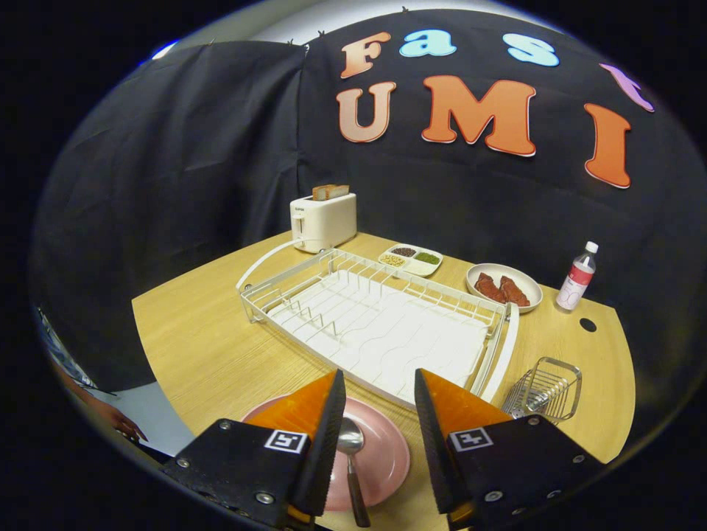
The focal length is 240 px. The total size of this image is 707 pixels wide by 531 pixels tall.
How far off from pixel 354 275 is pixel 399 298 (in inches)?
4.95

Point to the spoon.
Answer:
[352,464]

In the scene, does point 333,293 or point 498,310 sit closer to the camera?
point 498,310

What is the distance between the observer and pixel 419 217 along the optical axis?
0.76 metres

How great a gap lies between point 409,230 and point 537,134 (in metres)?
0.56

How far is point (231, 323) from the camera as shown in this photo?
39.5 cm

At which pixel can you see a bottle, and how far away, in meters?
(577, 276), 0.345 meters

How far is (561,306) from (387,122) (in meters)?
0.81

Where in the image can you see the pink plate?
(381, 457)

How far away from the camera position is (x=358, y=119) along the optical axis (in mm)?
742

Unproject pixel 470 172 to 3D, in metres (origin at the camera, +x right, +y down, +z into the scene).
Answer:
(0.322, -0.307, 0.582)

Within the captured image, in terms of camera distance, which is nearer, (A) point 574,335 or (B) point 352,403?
(B) point 352,403

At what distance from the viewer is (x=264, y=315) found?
35.7 centimetres

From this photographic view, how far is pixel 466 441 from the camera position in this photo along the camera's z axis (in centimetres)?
5.4

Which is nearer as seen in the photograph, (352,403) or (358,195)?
(352,403)

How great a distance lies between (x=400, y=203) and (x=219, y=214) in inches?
28.32

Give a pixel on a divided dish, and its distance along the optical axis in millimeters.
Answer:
(412, 259), 622 millimeters

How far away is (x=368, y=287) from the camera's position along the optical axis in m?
0.49

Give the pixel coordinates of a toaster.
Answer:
(322, 220)

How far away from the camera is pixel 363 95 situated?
675 millimetres

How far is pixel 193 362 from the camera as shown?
0.30 meters

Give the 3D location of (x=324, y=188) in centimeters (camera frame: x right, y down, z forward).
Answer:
(-8.3, -24.2, 63.2)

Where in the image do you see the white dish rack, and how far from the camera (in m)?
(378,324), 0.393 m
